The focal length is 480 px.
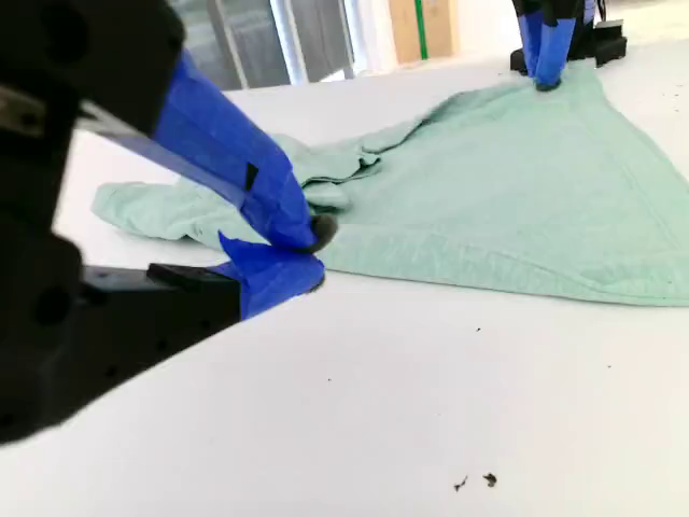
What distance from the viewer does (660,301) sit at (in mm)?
220

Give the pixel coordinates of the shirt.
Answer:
(507, 206)

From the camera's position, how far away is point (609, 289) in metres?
0.233

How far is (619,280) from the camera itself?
23.7 centimetres
